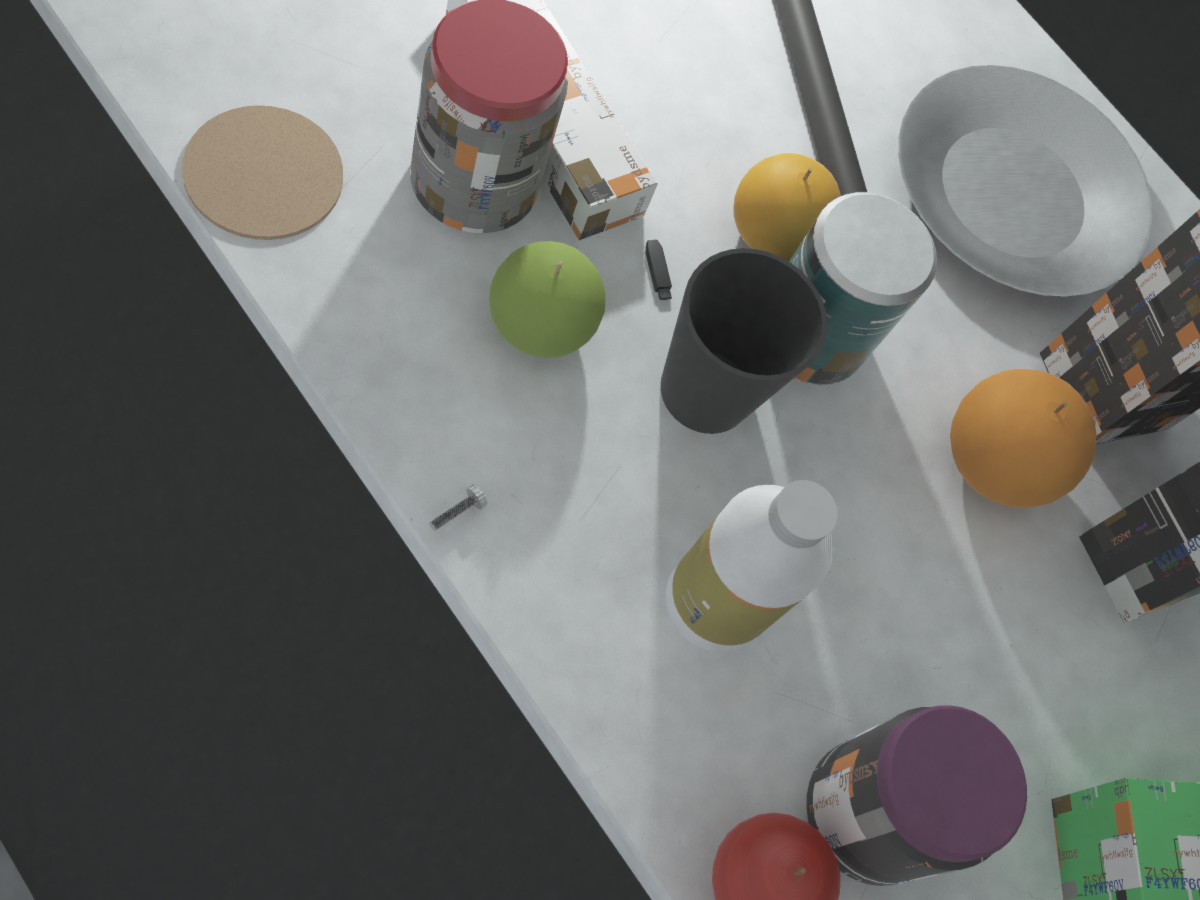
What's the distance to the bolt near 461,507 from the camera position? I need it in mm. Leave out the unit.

721

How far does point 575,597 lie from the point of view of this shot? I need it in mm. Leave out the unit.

724

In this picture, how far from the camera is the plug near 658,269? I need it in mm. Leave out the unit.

814

